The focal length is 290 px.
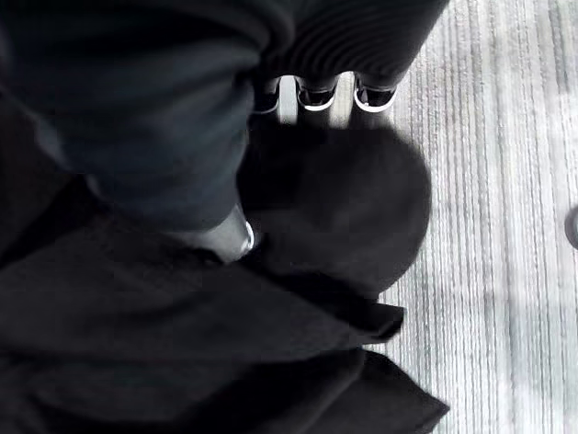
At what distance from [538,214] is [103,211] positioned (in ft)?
1.24

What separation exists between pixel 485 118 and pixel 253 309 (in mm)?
347

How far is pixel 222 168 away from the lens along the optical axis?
6.8 centimetres

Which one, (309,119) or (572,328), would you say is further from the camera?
(572,328)

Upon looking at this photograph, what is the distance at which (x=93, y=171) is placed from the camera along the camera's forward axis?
54 mm

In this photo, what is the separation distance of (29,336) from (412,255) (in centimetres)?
15.1

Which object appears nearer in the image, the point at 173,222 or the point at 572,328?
the point at 173,222

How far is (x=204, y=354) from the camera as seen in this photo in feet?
0.33

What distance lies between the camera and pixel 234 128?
2.51 inches

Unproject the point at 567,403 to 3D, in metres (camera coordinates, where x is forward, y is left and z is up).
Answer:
(0.283, -0.274, -0.183)

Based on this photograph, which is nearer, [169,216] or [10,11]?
[10,11]

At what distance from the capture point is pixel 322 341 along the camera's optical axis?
10.9 centimetres

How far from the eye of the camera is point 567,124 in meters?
0.31

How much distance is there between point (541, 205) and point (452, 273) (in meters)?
0.11

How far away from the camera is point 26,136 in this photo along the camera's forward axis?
96 mm

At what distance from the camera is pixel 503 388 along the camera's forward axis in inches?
11.77

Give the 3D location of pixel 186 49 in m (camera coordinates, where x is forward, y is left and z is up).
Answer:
(0.045, 0.016, 0.025)

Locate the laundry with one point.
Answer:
(271, 300)
